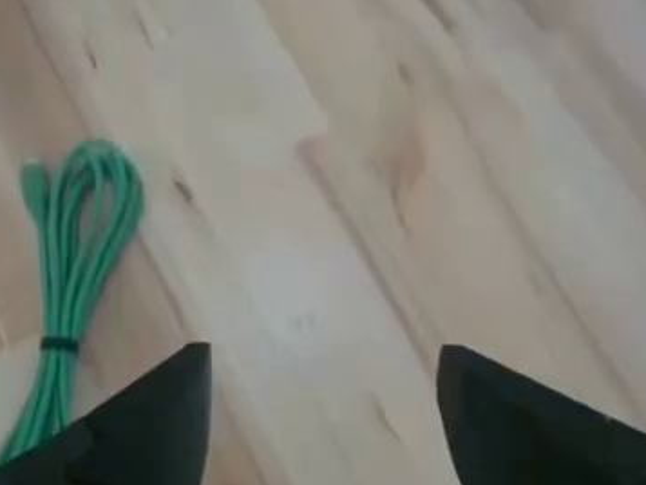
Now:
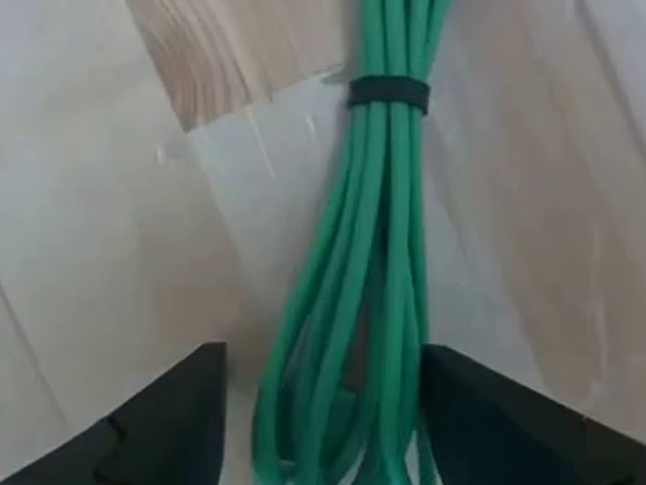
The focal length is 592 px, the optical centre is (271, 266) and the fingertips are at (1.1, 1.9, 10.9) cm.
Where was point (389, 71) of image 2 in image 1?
[60, 334]
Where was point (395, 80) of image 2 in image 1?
[61, 338]
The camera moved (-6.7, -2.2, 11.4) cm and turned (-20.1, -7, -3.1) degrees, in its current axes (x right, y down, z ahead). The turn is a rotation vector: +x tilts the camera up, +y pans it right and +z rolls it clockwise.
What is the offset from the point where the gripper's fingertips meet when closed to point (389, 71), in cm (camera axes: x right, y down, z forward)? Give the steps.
Same point in image 1: (60, 334)
Lens distortion: small
Corrected for the turn = (60, 334) rotated by (20.1, 7, 3.1) degrees = (137, 115)
Disparity in x = 137 - 389 = -252 px
Pixels from centre = 137 - 271 = -134 px
Depth = (focal length * move right - pixels from centre * move ahead) / disparity = (592 * (-6.7) - (-134) * 11.4) / (-252) = (-3966.4 - (-1527.6)) / (-252) = -2438.8 / (-252) = 9.7 cm
Right of the camera = (x - centre x) * depth / focal length = (389 - 271) * 9.7 / 592 = 1.9 cm
Down from the camera = (y - centre y) * depth / focal length = (71 - 266) * 9.7 / 592 = -3.2 cm
Offset = (right, down, depth) - fingertips = (1.9, -3.2, 9.7) - (1.1, 1.9, 10.9) = (0.8, -5.1, -1.2) cm
Between the fingers? no
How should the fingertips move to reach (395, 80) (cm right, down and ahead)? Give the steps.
Same point in image 1: (61, 338)
Lens distortion: small
Corrected for the turn = (61, 338) rotated by (20.1, 7, 3.1) degrees = (138, 119)
Disparity in x = 138 - 395 = -257 px
Pixels from centre = 138 - 271 = -133 px
Depth = (focal length * move right - pixels from centre * move ahead) / disparity = (592 * (-6.7) - (-133) * 11.4) / (-257) = (-3966.4 - (-1516.2)) / (-257) = -2450.2 / (-257) = 9.5 cm
Right of the camera = (x - centre x) * depth / focal length = (395 - 271) * 9.5 / 592 = 2.0 cm
Down from the camera = (y - centre y) * depth / focal length = (80 - 266) * 9.5 / 592 = -3.0 cm
Offset = (right, down, depth) - fingertips = (2.0, -3.0, 9.5) - (1.1, 1.9, 10.9) = (0.9, -4.9, -1.4) cm
Between the fingers? no
